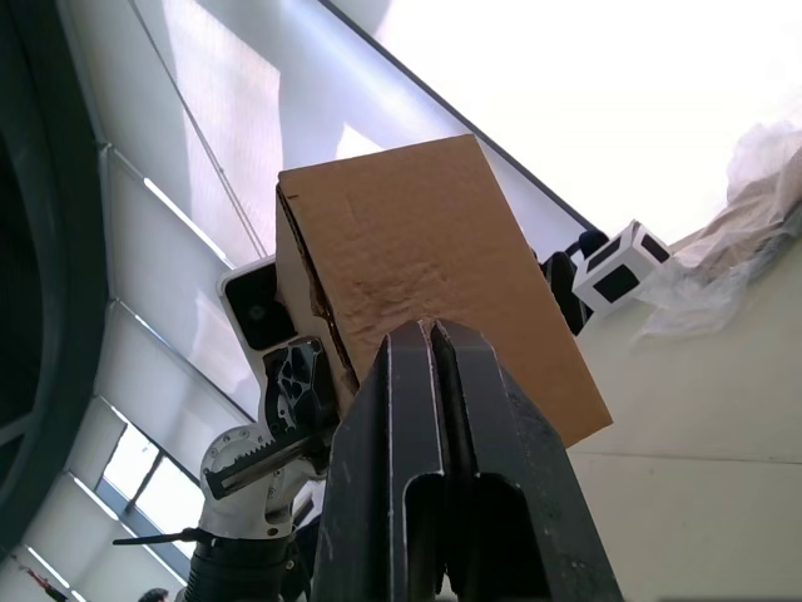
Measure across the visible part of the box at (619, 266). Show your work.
True span ~ 12.9 cm
Endpoints: (584, 303), (651, 234)
Span in pixels = sqrt((651 - 584)**2 + (303 - 234)**2) = 96 px
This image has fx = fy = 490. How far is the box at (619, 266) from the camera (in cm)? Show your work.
Depth = focal length * true span / span in pixels = 490 * 12.9 / 96 = 65.8 cm
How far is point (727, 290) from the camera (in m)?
0.446
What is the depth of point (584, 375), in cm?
12.9
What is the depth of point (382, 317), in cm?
12.4
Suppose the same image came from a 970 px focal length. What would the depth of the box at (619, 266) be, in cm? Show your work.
Depth = focal length * true span / span in pixels = 970 * 12.9 / 96 = 130.3 cm
